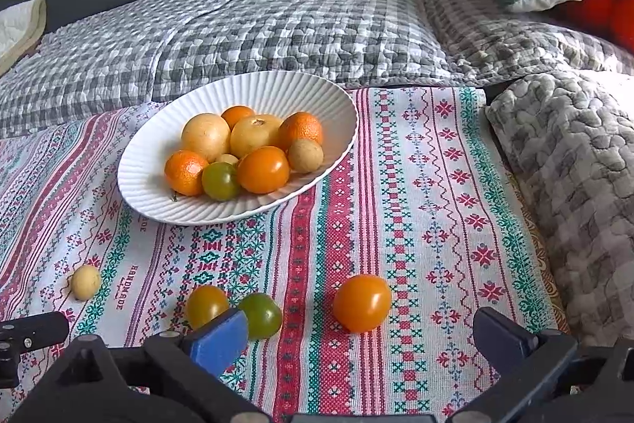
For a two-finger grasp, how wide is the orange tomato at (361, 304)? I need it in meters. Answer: 0.031 m
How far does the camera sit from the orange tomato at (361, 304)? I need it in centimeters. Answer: 20.5 cm
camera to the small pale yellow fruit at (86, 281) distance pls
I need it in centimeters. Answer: 22.8 cm
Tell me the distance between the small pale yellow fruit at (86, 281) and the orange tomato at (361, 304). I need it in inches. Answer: 8.3 in
